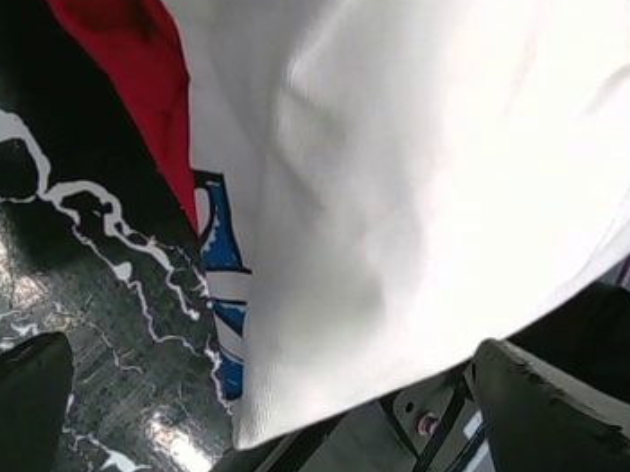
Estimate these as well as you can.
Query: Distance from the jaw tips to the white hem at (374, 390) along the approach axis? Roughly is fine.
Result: 1 centimetre.
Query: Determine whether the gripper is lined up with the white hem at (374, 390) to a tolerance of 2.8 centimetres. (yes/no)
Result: No.
